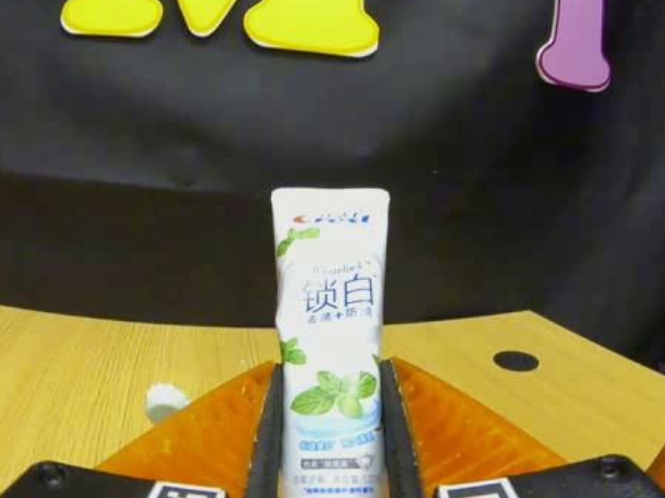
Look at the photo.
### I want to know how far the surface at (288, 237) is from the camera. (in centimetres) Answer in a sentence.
Looking through the camera, the surface at (288, 237) is about 14.9 centimetres away.

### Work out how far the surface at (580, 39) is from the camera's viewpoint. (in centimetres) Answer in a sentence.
The surface at (580, 39) is at a depth of 50.9 centimetres.

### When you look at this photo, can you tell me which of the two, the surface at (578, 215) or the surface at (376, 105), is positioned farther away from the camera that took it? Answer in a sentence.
Out of the surface at (578, 215) and the surface at (376, 105), the one further from the camera is the surface at (578, 215).

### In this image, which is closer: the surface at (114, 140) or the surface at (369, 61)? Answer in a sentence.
Between the surface at (114, 140) and the surface at (369, 61), the one closer to the camera is the surface at (114, 140).

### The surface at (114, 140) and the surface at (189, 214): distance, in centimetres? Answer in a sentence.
The estimated distance from the surface at (189, 214) to the surface at (114, 140) is 11.3 centimetres.

